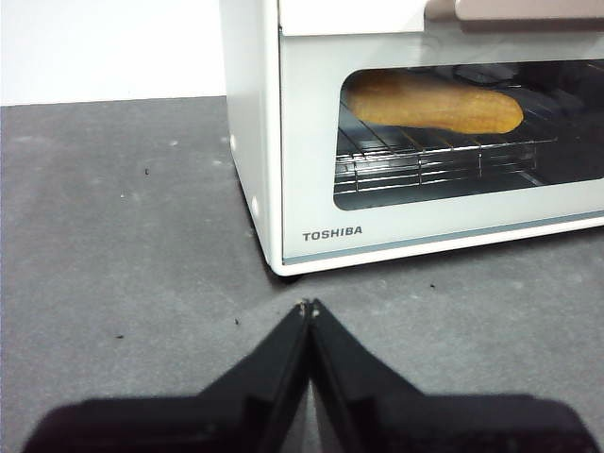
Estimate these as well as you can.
Sighting down the gripper, is the oven within 0.05 m of that line? True or false?
False.
Along the gripper's forward direction, how far do the fingertips have left to the oven? Answer in m.
0.187
